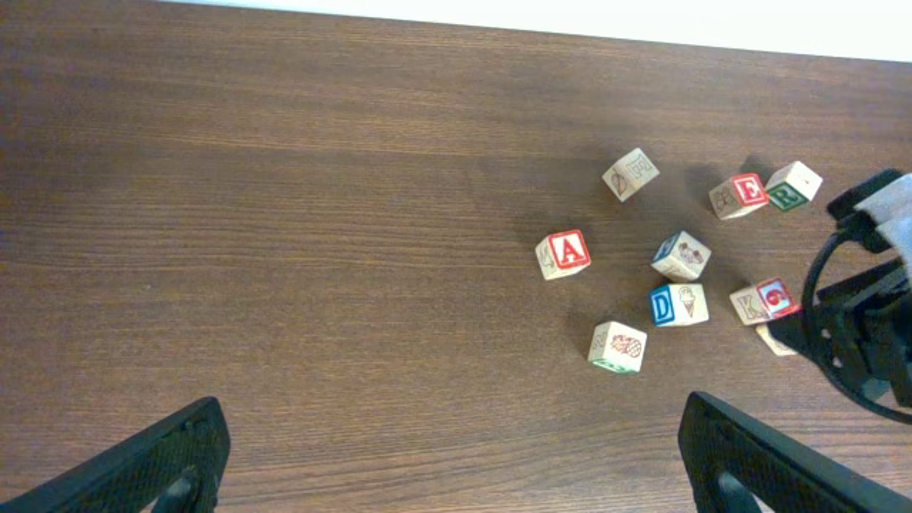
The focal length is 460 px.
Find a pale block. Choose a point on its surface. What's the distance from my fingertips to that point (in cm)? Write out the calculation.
Where the fingertips would meet: pixel (452, 421), depth ≈ 9.5 cm
Pale block: pixel (619, 341), depth ≈ 35.3 cm
Ahead = object depth - fingertip depth = 35.3 - 9.5 = 25.8 cm
Right of the fingertips ≈ 12.5 cm
Down from the fingertips ≈ 3.0 cm
Straight-line distance = √(ahead² + right² + down²) = √(25.8² + 12.5² + 3.0²) = 28.8 cm
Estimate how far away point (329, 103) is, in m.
0.412
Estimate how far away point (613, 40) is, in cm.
49.2
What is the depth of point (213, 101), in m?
0.395
